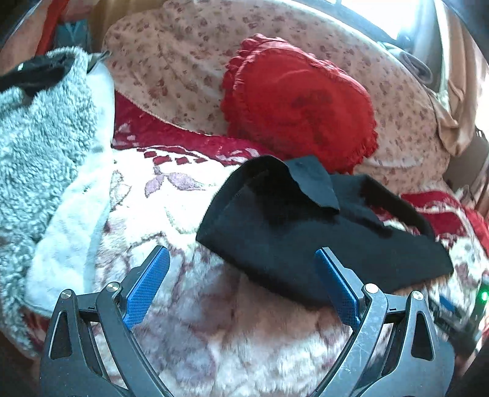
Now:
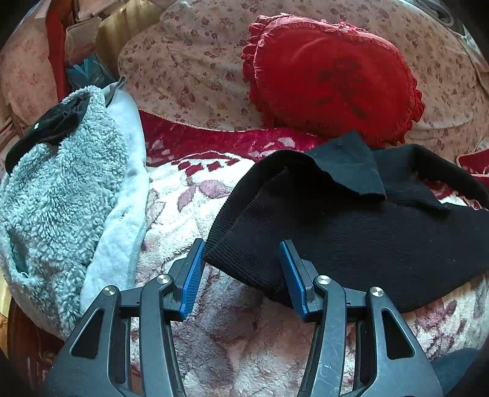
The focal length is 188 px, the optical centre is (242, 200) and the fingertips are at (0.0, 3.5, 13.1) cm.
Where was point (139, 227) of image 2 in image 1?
[104, 206]
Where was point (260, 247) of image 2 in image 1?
[241, 240]
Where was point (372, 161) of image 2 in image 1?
[329, 181]
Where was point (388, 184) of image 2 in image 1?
[341, 202]
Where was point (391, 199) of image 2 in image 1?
[343, 214]
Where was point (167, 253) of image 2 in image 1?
[134, 238]
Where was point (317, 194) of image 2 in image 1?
[285, 200]
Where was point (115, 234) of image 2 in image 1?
[75, 209]
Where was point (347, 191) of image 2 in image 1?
[309, 201]
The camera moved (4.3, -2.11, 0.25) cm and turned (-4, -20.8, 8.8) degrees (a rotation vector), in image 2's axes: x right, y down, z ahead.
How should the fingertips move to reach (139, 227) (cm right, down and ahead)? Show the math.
Match in image 1: (104, 206)
Lens distortion: too large to triangulate
Depth ≈ 19.6 cm
Right of the camera ≈ -12.0 cm
Down from the camera ≈ 3.2 cm
Offset = (right, down, depth) − fingertips = (-12.0, 3.2, 19.6) − (0.0, 3.5, 13.1) = (-12.0, -0.3, 6.5) cm
Between the fingers? no
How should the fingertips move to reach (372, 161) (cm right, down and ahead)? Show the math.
Match in image 1: (329, 181)
Lens distortion: too large to triangulate
Depth ≈ 19.3 cm
Right of the camera ≈ 16.5 cm
Down from the camera ≈ -4.9 cm
Offset = (right, down, depth) − fingertips = (16.5, -4.9, 19.3) − (0.0, 3.5, 13.1) = (16.5, -8.4, 6.2) cm
Between the fingers? no
